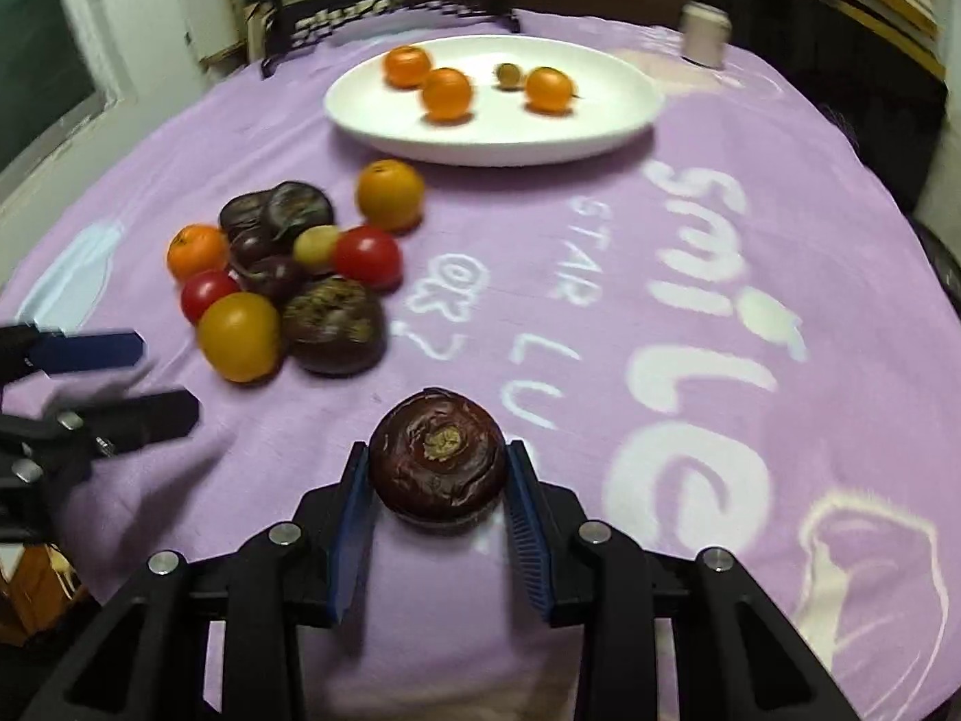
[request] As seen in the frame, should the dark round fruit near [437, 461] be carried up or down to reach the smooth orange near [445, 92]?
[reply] up
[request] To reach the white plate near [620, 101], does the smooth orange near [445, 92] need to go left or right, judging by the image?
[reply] right
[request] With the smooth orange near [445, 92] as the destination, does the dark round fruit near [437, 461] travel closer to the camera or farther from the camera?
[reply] farther
